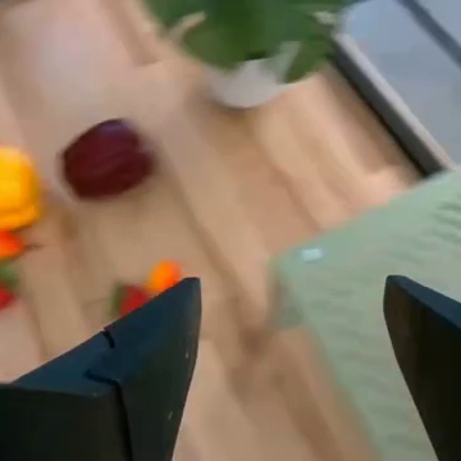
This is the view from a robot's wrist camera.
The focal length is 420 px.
For my lab report, what is the width of the red apple at (106, 158)? [centimeters]
About 8 cm
